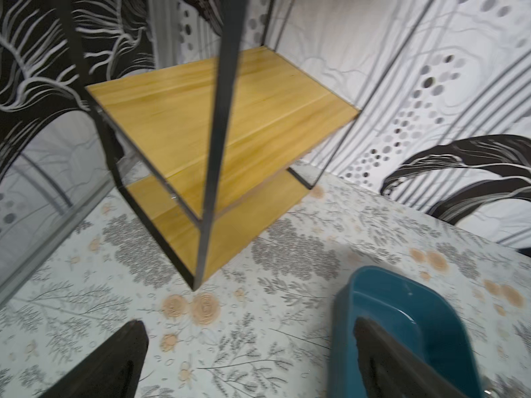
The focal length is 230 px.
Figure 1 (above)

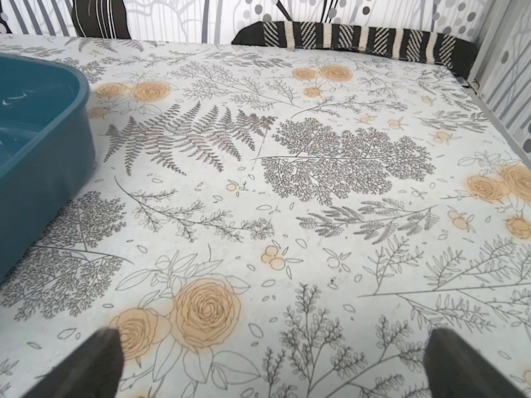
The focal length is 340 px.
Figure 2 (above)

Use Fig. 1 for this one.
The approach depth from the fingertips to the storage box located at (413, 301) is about 17 cm.
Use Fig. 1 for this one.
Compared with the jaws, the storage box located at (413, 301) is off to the right.
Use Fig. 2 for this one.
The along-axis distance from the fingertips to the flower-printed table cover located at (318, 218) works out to 14 cm.
